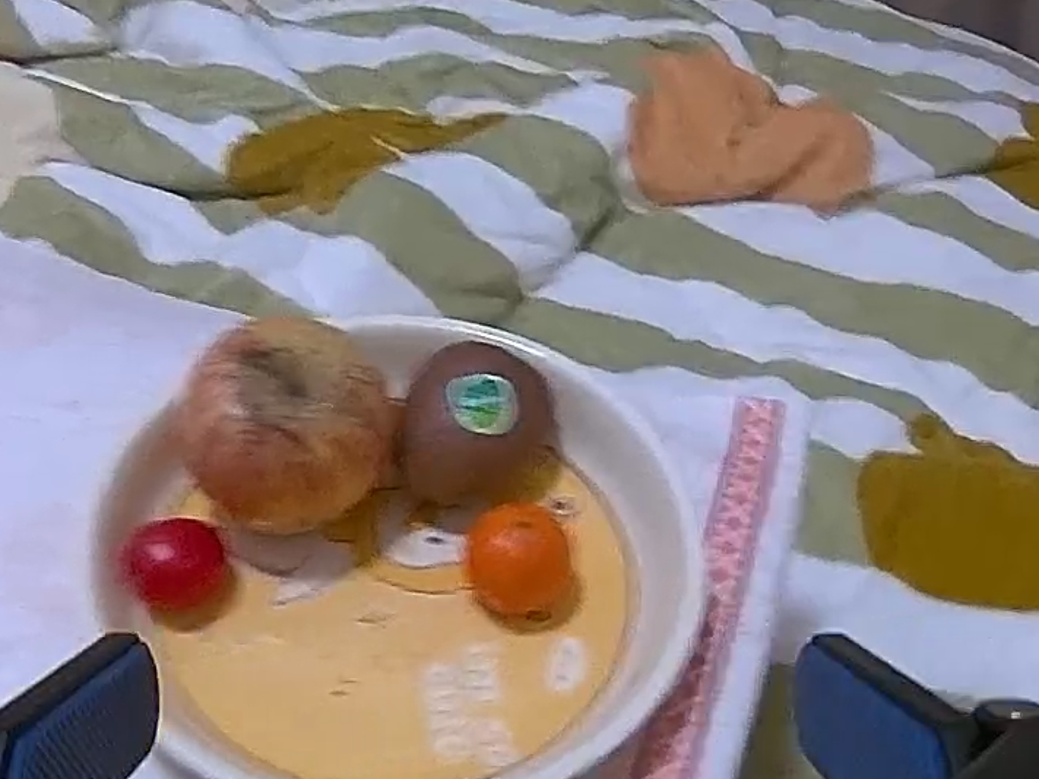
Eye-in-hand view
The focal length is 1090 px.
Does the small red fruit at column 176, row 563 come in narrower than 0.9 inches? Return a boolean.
False

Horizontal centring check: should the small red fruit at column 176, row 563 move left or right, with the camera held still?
right

